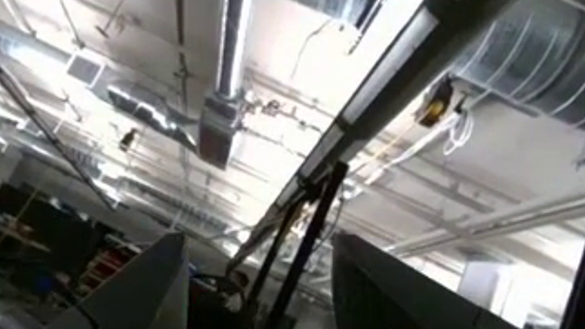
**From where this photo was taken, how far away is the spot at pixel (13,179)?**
about 515.0 cm

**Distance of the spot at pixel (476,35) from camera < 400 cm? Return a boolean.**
true

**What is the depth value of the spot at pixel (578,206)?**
about 384.0 cm

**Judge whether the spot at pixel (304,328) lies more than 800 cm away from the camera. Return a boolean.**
false

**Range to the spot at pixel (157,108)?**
about 524.3 cm

